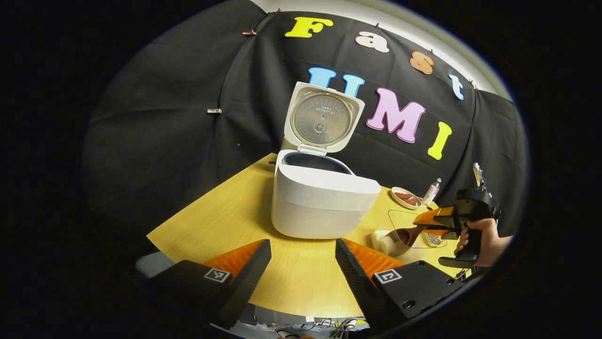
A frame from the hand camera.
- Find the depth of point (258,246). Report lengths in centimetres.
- Roughly 12.4 centimetres.
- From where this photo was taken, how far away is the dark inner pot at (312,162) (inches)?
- Roughly 20.0 inches.
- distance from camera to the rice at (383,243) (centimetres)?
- Roughly 30.3 centimetres.
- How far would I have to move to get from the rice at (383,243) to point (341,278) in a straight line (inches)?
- Roughly 5.8 inches.
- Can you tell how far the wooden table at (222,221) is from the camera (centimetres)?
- Roughly 31.6 centimetres.
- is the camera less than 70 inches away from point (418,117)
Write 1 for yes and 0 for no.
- 1
